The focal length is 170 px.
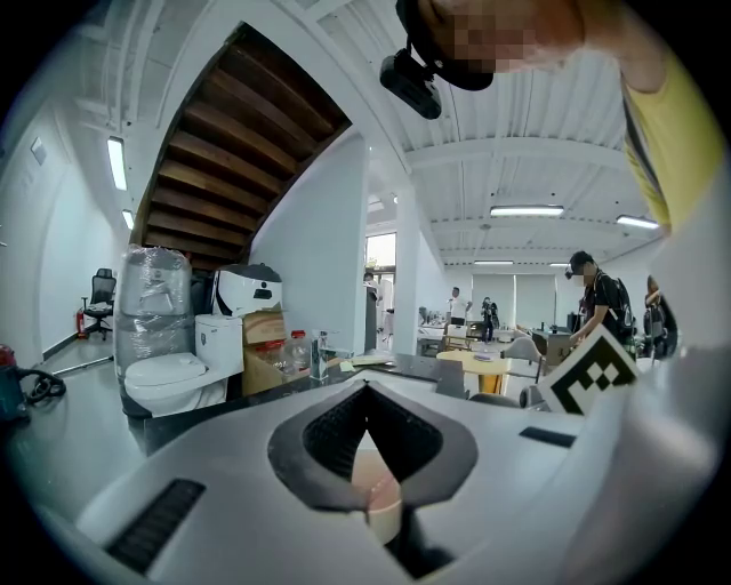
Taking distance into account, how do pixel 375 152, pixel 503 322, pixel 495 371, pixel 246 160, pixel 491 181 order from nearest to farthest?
pixel 495 371 < pixel 246 160 < pixel 375 152 < pixel 491 181 < pixel 503 322

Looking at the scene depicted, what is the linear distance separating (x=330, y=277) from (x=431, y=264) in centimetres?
453.1

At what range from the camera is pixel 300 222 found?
158.1 centimetres

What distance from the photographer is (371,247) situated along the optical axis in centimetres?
499.6

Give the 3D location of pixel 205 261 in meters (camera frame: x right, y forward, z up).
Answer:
(-2.065, 1.757, 0.431)

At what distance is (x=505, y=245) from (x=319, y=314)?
199.77 inches

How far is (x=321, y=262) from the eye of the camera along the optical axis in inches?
54.67

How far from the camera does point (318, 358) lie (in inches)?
21.53

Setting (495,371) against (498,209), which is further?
(498,209)

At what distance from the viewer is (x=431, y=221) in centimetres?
331.1

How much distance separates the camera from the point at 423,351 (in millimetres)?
2877

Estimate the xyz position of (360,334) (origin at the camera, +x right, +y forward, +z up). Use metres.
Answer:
(-0.024, 1.281, -0.305)

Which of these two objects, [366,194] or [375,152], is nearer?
[366,194]

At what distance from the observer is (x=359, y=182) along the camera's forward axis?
1265 millimetres

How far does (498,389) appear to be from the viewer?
1.303 meters

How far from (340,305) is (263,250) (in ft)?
4.562

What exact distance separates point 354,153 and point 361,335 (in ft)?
5.290
